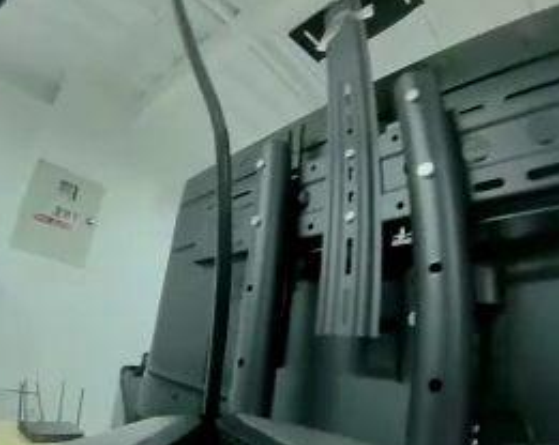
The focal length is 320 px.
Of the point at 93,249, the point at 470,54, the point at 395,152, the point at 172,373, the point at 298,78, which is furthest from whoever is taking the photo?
the point at 298,78

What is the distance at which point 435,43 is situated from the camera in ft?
5.792

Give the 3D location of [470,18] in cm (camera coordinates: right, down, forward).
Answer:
(106.8, -111.0, 157.9)

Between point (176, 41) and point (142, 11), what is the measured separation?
0.277 meters

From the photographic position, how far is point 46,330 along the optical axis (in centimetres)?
144.1

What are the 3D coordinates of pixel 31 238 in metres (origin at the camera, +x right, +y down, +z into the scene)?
(-1.394, 0.062, 1.488)

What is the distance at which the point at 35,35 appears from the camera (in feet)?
5.228

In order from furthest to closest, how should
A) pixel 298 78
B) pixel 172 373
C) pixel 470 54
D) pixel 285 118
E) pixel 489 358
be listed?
pixel 285 118
pixel 298 78
pixel 172 373
pixel 470 54
pixel 489 358

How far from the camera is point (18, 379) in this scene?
1239 mm

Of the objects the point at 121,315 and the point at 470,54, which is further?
the point at 121,315

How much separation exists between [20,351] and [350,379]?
180.8cm

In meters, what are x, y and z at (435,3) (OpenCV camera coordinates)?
(0.851, -1.143, 1.532)

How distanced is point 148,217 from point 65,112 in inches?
37.01

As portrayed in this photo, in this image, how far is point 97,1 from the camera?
4.865 ft

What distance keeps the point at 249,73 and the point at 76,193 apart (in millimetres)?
1373

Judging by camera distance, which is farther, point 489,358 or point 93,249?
point 93,249

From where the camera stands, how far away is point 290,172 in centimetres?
46.6

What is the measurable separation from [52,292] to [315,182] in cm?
176.6

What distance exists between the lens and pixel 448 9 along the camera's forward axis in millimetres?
1554

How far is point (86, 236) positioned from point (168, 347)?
1.458 meters

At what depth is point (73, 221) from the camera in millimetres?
1720

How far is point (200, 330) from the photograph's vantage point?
0.622 metres

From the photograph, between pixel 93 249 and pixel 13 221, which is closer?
pixel 13 221
